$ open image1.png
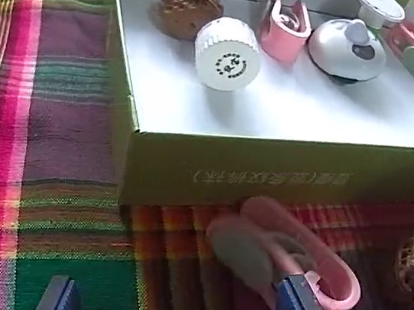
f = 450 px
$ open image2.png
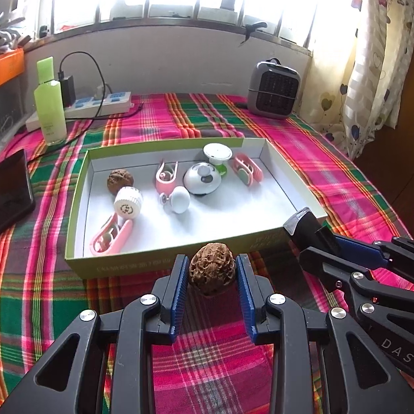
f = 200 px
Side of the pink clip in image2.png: left.
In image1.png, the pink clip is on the right.
